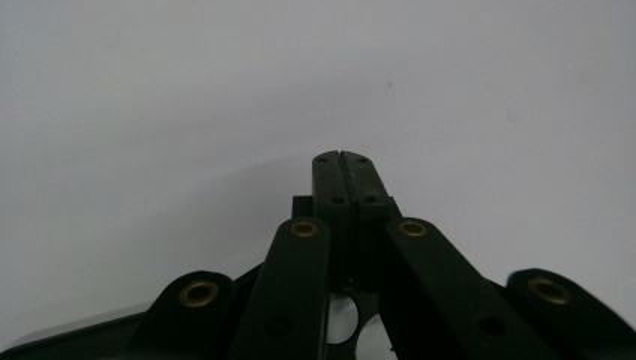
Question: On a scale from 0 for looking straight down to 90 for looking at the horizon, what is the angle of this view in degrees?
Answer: around 20°

